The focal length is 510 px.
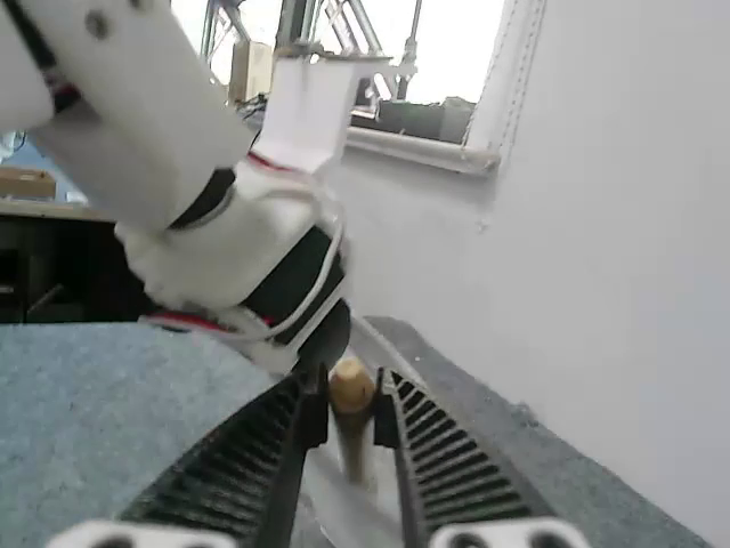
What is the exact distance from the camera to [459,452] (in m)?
0.093

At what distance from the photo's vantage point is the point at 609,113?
0.471 m

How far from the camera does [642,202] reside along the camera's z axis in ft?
1.462

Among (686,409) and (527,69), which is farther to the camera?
(527,69)

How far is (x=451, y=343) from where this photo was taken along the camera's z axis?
62.4 centimetres

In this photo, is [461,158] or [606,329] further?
[461,158]

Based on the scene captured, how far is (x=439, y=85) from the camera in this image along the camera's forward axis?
0.812m

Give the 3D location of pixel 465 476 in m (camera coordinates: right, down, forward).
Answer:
(0.015, 0.034, 0.088)

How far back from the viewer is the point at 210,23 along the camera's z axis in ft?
5.535

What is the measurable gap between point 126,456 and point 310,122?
305 millimetres

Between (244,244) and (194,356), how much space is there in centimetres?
40.4

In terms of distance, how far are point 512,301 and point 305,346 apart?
0.427 m

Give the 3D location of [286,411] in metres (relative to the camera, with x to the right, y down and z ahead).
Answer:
(-0.018, 0.028, 0.107)

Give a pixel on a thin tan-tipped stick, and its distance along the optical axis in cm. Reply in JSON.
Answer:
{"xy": [351, 417], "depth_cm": 12.1}

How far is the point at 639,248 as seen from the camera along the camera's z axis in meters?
0.448

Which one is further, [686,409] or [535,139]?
[535,139]

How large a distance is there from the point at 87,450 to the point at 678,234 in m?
0.477

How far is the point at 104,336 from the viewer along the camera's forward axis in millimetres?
505
